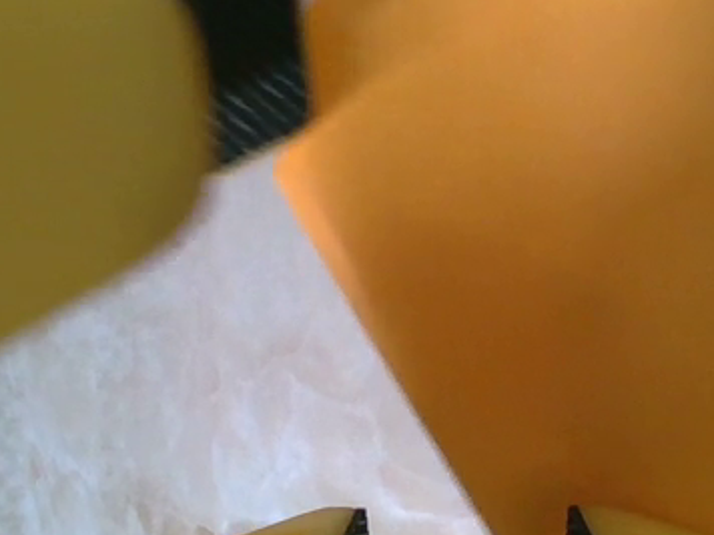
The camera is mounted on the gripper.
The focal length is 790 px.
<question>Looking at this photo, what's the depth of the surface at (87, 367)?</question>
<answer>About 24 centimetres</answer>
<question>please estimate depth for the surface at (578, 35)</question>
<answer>About 9 centimetres</answer>
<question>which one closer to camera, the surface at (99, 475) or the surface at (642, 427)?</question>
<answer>The surface at (642, 427)</answer>
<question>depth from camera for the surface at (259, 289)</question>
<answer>About 16 centimetres</answer>
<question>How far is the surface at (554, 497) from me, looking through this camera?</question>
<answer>About 10 centimetres</answer>
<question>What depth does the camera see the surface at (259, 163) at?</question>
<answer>About 16 centimetres</answer>
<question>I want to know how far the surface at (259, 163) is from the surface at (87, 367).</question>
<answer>About 12 centimetres</answer>
